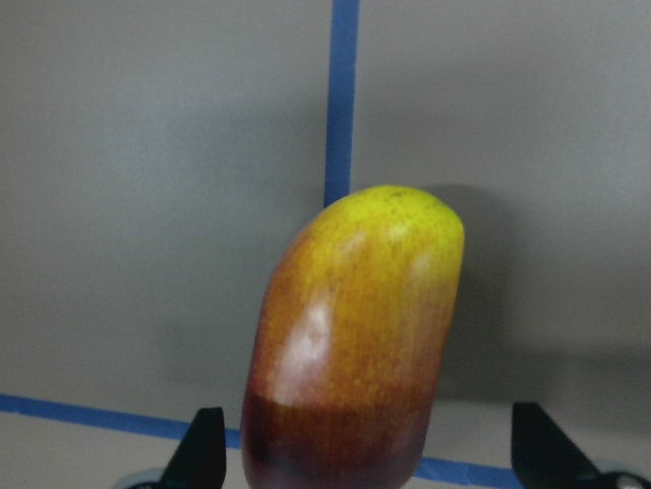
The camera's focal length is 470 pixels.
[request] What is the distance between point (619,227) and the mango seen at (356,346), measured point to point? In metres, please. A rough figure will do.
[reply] Approx. 0.10 metres.
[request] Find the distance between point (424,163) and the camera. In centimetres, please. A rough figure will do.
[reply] Approx. 17 centimetres.
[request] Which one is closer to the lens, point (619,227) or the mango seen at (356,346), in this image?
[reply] The mango seen at (356,346).
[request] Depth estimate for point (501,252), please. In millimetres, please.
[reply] Approx. 170 millimetres.
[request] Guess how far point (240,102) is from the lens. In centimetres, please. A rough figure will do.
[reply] Approx. 18 centimetres.
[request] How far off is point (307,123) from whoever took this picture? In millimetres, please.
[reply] Approx. 175 millimetres.
